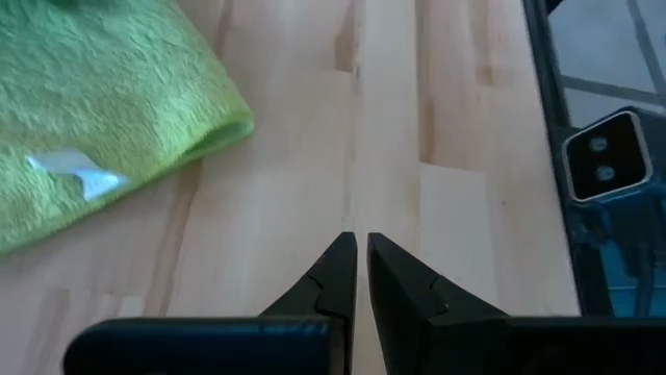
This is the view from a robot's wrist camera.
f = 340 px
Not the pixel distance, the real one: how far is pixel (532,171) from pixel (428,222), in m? 0.087 meters
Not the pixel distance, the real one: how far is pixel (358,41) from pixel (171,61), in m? 0.119 meters
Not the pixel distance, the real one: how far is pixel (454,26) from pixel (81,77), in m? 0.242 meters
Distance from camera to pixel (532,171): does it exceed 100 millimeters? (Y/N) Y
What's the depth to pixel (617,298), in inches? 7.6 inches
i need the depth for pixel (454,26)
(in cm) 25.1 centimeters
